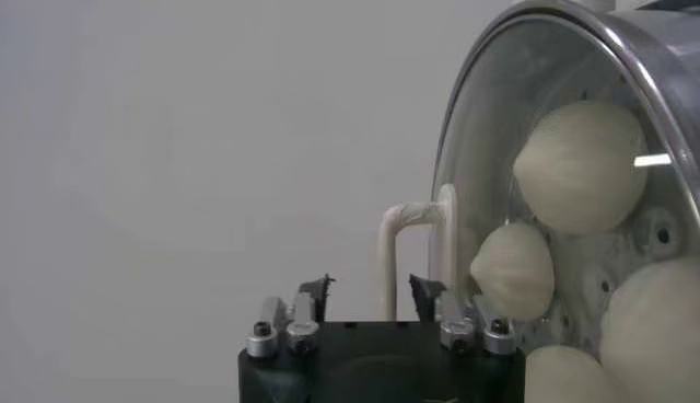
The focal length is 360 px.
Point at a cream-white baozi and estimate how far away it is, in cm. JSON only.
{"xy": [511, 263], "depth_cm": 26.3}
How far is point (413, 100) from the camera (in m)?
0.54
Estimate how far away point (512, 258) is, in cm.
26.4
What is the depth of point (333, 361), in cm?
14.5
